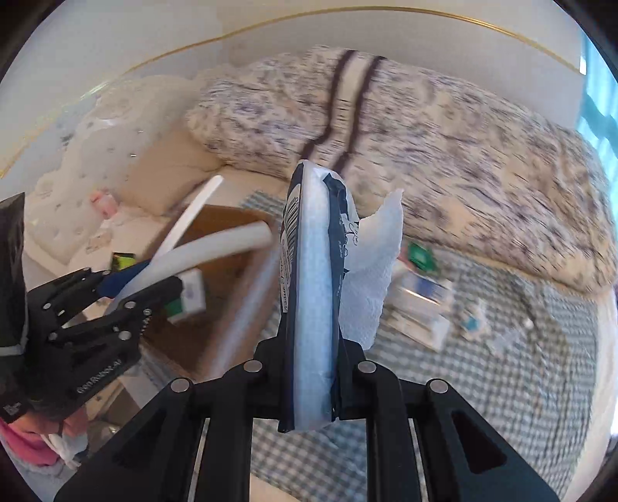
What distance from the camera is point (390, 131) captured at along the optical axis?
59.7 centimetres

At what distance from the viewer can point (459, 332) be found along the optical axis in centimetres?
35.1

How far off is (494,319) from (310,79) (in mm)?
851

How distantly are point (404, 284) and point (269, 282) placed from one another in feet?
0.714

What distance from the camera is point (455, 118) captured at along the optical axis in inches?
20.08

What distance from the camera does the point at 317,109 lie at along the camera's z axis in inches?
26.50

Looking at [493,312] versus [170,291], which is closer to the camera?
[170,291]

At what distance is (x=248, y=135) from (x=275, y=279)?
18.87 inches

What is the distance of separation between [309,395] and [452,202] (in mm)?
508

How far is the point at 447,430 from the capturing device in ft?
0.143

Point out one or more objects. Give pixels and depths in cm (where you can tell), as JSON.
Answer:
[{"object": "white tissue", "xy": [371, 278]}, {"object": "dark tissue pack", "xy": [313, 290], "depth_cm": 8.7}]

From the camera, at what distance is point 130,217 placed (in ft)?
2.421

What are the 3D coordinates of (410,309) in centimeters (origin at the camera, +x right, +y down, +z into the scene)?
(17.2, 8.4, 37.1)

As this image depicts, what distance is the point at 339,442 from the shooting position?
0.901 feet

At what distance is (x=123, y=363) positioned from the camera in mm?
86

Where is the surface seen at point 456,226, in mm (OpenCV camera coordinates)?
(310, -68, 429)

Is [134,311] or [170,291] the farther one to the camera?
[170,291]

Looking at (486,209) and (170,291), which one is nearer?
(170,291)
